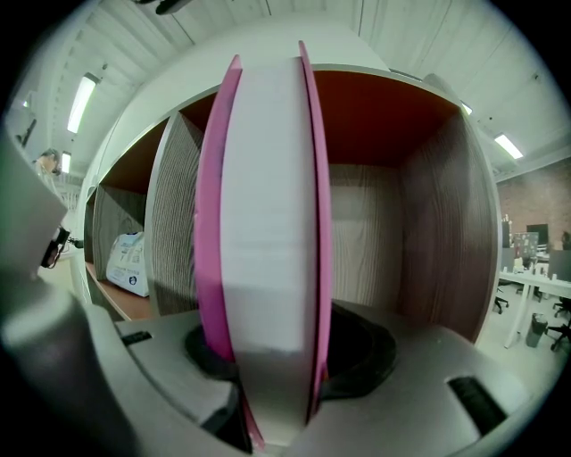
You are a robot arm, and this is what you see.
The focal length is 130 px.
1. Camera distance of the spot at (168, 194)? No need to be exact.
about 0.08 m
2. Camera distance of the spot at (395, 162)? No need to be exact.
about 0.14 m
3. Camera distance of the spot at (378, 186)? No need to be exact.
about 0.16 m
